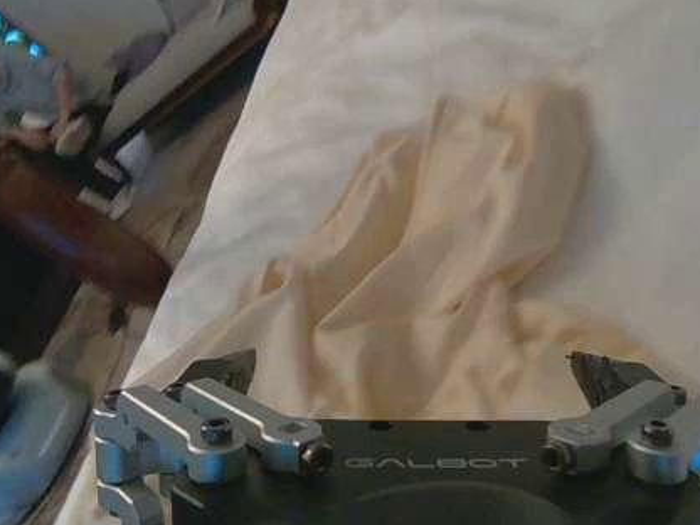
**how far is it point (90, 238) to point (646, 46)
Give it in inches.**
30.3 inches

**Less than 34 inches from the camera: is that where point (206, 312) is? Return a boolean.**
true

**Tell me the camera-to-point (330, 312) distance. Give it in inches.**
18.6 inches

